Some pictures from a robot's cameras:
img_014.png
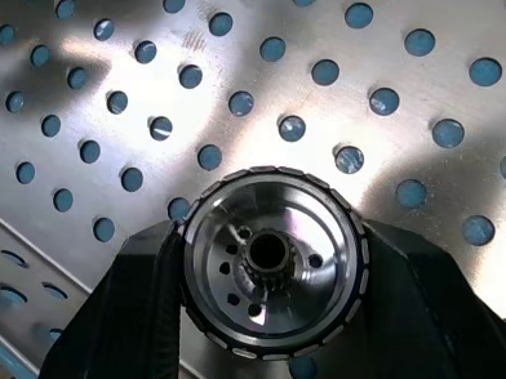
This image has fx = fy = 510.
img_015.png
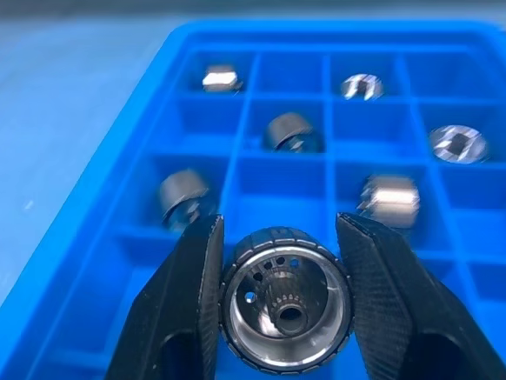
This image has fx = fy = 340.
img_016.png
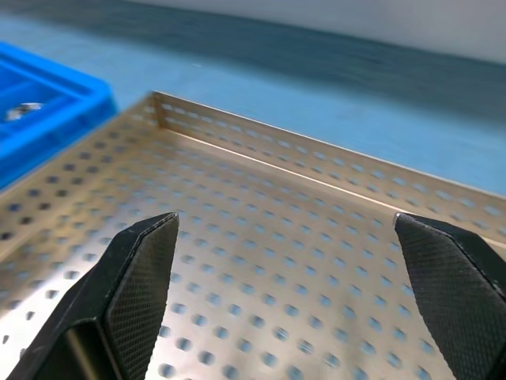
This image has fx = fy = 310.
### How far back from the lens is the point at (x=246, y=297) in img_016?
The depth is 7.5 inches.

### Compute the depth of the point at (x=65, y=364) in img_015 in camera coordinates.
Roughly 4.6 inches.

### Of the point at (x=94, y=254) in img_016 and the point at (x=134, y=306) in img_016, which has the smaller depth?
The point at (x=134, y=306) in img_016 is in front.

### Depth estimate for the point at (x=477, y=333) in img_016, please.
Somewhere near 2.5 inches.

